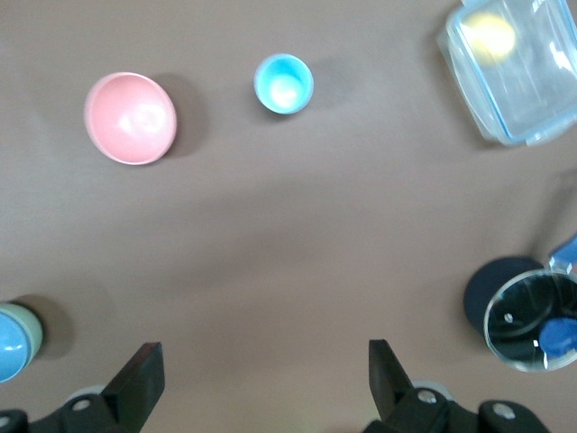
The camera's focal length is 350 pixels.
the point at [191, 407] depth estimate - 27.4 inches
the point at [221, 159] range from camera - 23.0 inches
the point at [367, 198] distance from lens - 23.1 inches
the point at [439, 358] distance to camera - 25.4 inches
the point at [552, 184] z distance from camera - 22.3 inches
